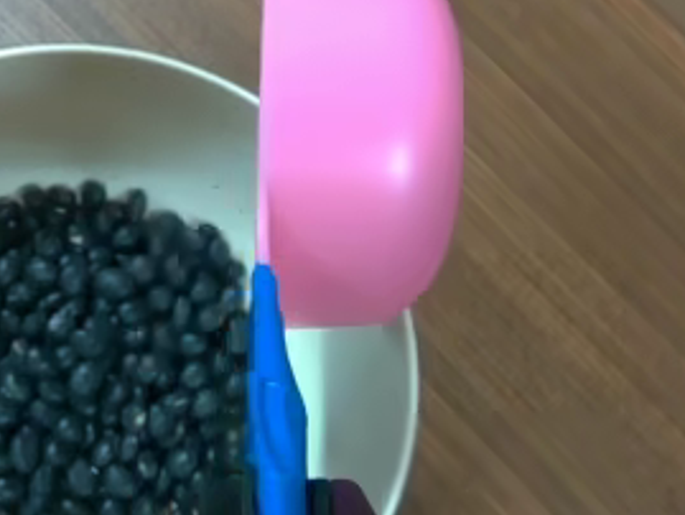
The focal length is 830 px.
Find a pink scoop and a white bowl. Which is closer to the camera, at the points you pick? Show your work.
Pink scoop: at (360, 39), depth ≈ 12.2 cm
White bowl: at (8, 118), depth ≈ 23.3 cm
Compare the depths: 12.2 < 23.3
Answer: pink scoop
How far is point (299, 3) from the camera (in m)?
0.122
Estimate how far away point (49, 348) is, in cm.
23.3
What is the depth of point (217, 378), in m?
0.249
